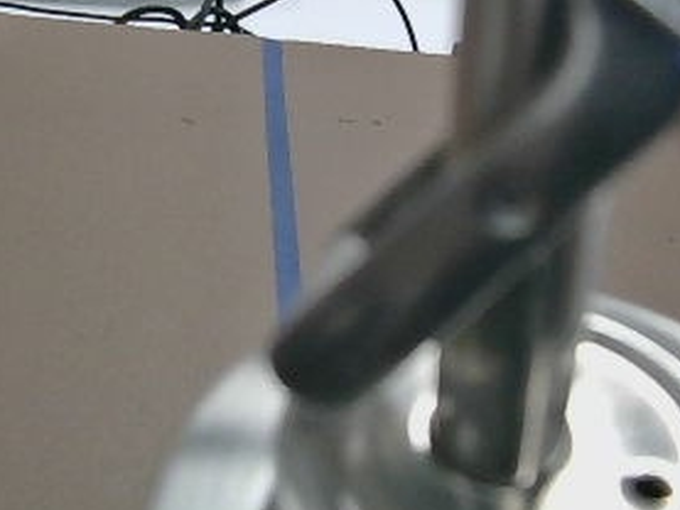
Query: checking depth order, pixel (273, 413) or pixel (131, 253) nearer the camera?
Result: pixel (273, 413)
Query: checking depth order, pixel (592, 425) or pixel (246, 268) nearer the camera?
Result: pixel (592, 425)
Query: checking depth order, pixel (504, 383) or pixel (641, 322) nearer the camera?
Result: pixel (504, 383)
